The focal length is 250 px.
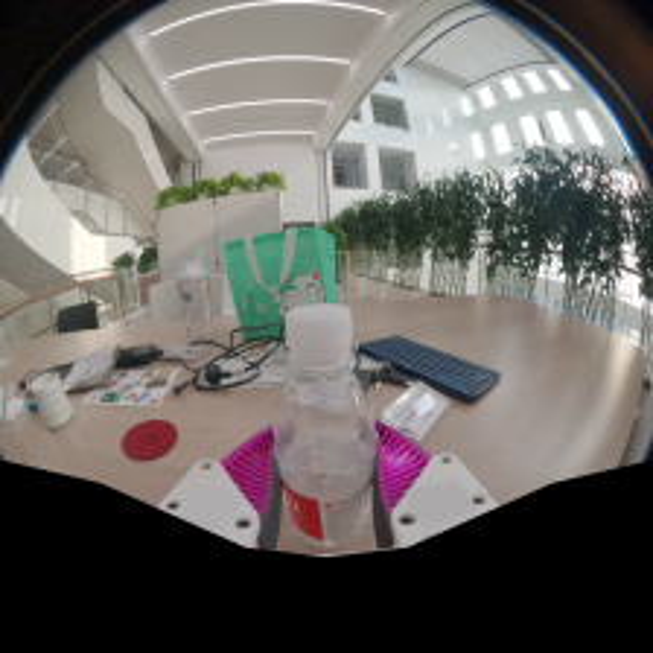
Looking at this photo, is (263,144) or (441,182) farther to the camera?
(263,144)

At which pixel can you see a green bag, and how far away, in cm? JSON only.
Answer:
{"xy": [284, 278], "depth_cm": 55.9}

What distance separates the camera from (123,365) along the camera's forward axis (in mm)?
438

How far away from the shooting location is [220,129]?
475.9cm

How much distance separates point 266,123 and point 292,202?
251.0cm

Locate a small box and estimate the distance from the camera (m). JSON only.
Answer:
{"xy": [412, 415], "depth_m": 0.270}

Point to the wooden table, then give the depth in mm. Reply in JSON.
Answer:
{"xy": [526, 380], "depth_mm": 335}

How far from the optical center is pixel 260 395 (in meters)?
0.367

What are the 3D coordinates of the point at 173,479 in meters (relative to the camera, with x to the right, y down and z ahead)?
(-0.159, 0.159, 0.187)

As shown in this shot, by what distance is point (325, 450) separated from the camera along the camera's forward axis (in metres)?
0.093

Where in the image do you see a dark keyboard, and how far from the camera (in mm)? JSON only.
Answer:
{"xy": [432, 365], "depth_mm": 404}

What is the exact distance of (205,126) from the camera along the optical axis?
14.286 ft

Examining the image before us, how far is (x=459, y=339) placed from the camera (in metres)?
0.560

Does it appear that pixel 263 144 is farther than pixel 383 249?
Yes

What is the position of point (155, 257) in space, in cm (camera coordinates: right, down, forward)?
(-212.0, -82.6, 252.6)

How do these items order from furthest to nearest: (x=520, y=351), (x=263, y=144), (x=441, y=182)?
(x=263, y=144) → (x=441, y=182) → (x=520, y=351)

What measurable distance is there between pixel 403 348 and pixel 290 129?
7518 millimetres

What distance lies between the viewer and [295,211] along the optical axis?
653.1cm

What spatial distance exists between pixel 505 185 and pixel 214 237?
10.046 feet

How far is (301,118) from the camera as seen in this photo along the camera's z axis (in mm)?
4882

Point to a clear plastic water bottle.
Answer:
(325, 409)

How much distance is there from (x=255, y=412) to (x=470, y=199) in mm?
2760
